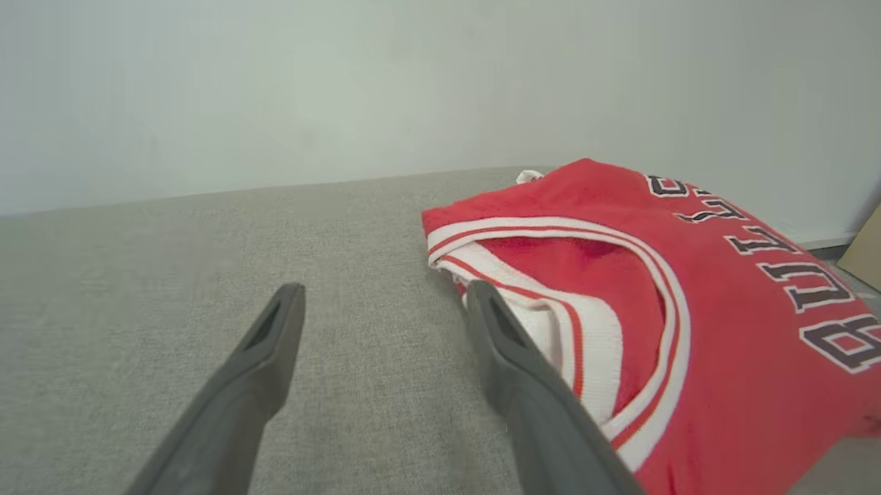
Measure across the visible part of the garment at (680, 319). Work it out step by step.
Physical span ≈ 17.5 cm
Edge pixels: (548, 174), (812, 463)
Span in pixels = √((812 - 548)² + (463 - 174)²) = 391 px
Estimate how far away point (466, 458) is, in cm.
16.3
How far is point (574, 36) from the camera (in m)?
0.507
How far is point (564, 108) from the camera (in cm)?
55.6
